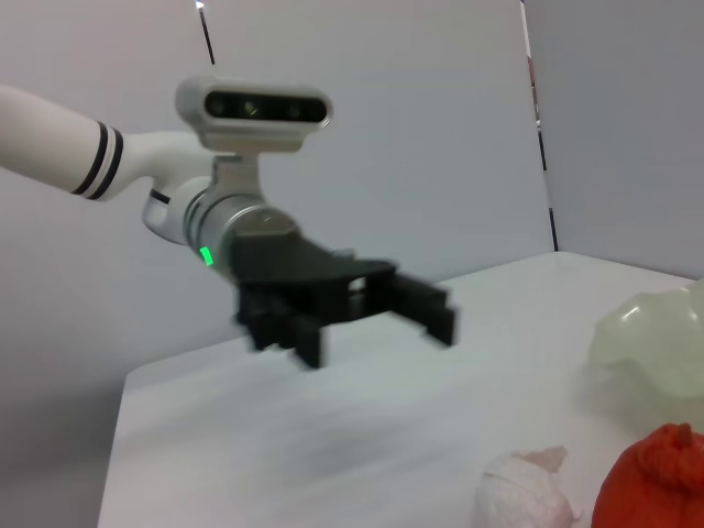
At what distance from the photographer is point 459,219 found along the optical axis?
0.893 m

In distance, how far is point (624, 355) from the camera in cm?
47.8

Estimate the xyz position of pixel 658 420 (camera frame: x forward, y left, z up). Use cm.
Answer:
(44.6, -19.8, -10.3)

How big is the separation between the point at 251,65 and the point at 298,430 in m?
0.453

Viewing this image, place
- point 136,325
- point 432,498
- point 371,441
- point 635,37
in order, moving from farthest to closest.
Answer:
point 136,325 > point 635,37 > point 371,441 > point 432,498

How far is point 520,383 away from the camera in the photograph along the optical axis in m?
0.544

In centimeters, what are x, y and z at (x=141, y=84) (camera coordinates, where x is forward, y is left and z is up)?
(76.5, 24.8, 20.7)

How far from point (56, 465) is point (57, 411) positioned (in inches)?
2.77

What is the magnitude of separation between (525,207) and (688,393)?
0.521 m

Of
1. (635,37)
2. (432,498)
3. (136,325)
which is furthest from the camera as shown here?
(136,325)

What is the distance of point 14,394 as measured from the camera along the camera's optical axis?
79.3cm

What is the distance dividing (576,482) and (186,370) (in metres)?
0.477

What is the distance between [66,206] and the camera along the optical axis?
0.770 m

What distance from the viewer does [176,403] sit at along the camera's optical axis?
0.657 meters

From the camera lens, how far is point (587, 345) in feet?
1.950

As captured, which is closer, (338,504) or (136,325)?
(338,504)

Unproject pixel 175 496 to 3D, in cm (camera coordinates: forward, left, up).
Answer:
(47.5, 13.0, -16.3)

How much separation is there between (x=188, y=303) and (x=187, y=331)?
3.7 cm

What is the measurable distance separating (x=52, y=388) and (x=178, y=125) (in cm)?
34.8

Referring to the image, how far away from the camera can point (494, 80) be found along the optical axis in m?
0.864

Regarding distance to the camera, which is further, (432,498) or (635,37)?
(635,37)

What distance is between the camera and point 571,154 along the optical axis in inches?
33.00

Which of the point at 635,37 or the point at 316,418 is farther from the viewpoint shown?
the point at 635,37
